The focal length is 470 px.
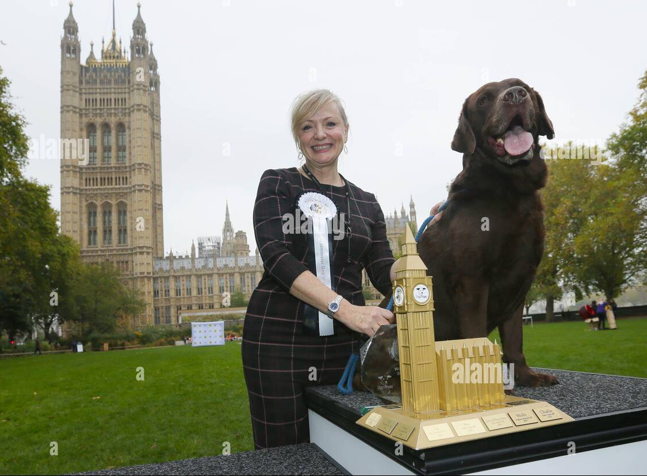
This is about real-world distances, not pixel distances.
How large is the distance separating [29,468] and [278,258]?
5.49m

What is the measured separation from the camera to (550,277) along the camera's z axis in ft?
96.3

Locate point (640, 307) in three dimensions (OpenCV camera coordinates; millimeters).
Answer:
(20583, 4501, 31099)

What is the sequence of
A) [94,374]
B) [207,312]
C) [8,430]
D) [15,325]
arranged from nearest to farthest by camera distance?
[8,430], [94,374], [15,325], [207,312]

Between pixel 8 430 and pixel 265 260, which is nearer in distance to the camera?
pixel 265 260

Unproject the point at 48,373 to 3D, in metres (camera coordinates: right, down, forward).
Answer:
(-8.65, 4.26, 14.57)

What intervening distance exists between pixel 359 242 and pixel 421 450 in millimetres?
1312

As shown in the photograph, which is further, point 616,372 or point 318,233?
point 616,372

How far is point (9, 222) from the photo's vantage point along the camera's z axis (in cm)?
1592

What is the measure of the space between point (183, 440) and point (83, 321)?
1612 inches

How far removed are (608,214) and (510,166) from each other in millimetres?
25482

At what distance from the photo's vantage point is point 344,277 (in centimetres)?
235

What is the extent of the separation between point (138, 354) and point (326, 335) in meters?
23.9

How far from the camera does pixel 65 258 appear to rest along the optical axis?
31.5 meters

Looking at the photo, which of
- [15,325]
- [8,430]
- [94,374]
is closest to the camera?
[8,430]

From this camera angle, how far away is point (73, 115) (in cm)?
7014

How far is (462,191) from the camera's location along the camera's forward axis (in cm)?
177

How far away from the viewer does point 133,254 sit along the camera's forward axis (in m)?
71.4

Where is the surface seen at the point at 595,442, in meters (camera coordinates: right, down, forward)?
(0.78, 0.59, 1.36)

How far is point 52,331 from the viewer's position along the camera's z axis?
4237 centimetres

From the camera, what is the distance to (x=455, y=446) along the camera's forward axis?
47.8 inches

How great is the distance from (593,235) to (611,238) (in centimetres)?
92

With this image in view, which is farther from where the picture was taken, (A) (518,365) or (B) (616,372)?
(B) (616,372)
